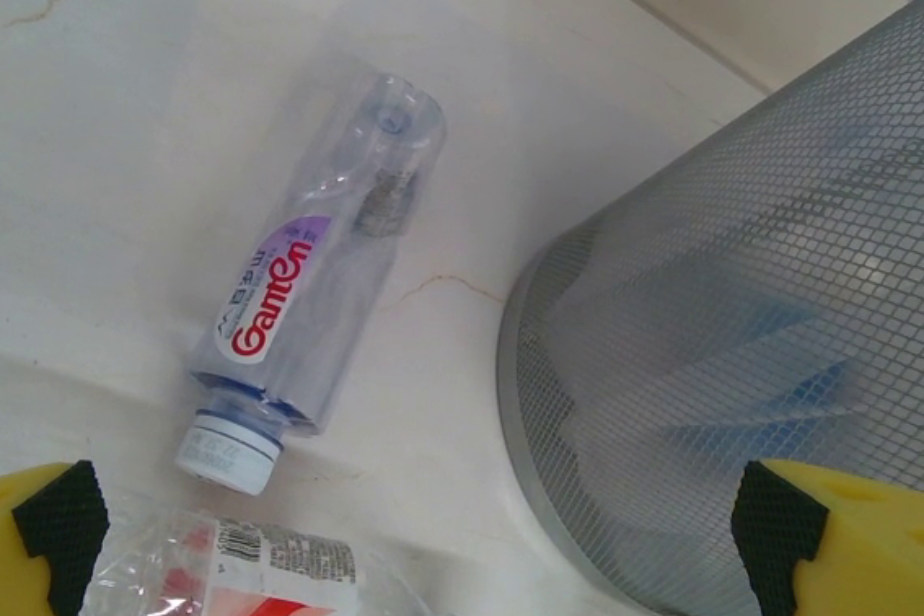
<question>Say someone nudges the bottle seen at column 269, row 360 straight away from the middle of the picture. Would it slide right or left?
(1) left
(2) right</question>
<answer>(1)</answer>
<question>A person stands in front of the camera, facing it. Which of their hands, left or right, is nearer to the bottle seen at column 269, row 360?
(1) left
(2) right</question>
<answer>(2)</answer>
